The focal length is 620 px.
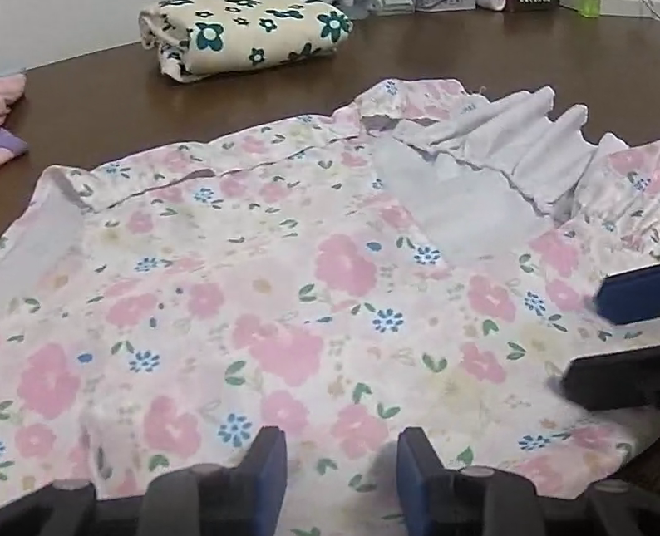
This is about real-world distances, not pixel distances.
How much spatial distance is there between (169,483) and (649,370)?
0.135 meters

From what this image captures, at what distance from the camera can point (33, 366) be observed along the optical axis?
19.6cm

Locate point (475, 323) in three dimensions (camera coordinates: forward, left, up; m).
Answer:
(0.211, -0.051, -0.019)

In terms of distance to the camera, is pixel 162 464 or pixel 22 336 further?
pixel 22 336

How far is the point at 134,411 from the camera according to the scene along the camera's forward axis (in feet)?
0.595

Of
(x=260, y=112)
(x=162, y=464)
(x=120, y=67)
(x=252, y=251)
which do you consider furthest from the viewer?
(x=120, y=67)

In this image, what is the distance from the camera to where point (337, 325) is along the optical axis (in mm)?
210

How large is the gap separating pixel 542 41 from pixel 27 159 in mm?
525

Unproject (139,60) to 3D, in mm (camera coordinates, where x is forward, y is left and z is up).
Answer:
(539, 178, 196)

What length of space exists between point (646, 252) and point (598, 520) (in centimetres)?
19.0

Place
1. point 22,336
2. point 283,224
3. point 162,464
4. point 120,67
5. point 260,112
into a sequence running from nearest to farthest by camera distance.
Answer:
point 162,464 < point 22,336 < point 283,224 < point 260,112 < point 120,67

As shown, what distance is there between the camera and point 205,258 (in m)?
0.253

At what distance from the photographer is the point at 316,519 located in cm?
15.2

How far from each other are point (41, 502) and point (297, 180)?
0.237 metres

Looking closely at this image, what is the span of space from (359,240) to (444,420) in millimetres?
88

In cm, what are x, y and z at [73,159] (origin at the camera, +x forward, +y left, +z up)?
(35.2, 15.6, 6.8)

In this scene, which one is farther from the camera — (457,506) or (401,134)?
(401,134)

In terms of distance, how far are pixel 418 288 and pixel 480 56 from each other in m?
0.396

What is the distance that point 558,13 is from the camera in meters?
0.786

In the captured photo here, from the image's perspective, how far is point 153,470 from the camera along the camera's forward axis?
6.45 inches

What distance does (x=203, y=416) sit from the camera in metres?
0.180

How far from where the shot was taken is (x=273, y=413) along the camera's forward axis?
182 millimetres
